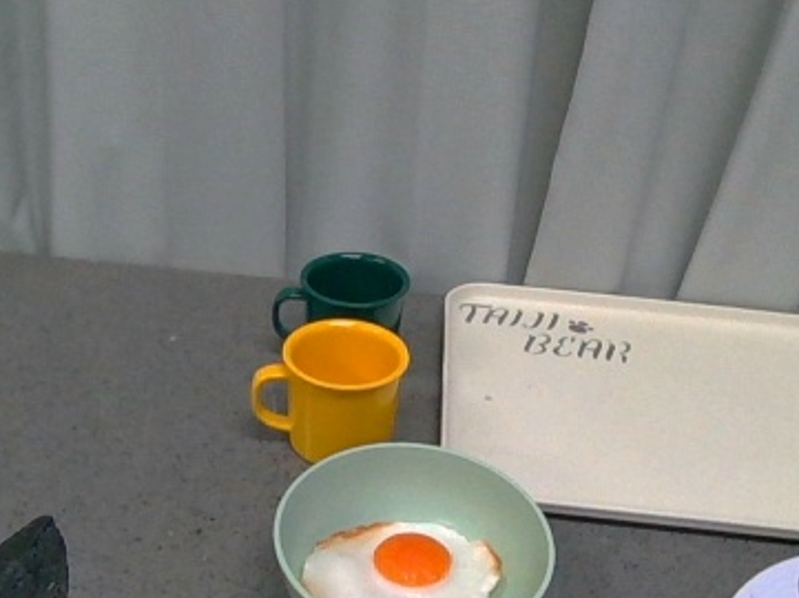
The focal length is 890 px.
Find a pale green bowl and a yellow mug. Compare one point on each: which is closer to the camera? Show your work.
Pale green bowl: pixel (384, 481), depth ≈ 48.3 cm
Yellow mug: pixel (344, 364), depth ≈ 57.1 cm
Depths: 48.3 < 57.1
Closer: pale green bowl
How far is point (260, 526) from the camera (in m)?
0.51
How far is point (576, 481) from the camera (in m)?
0.55
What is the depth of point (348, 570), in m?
0.45
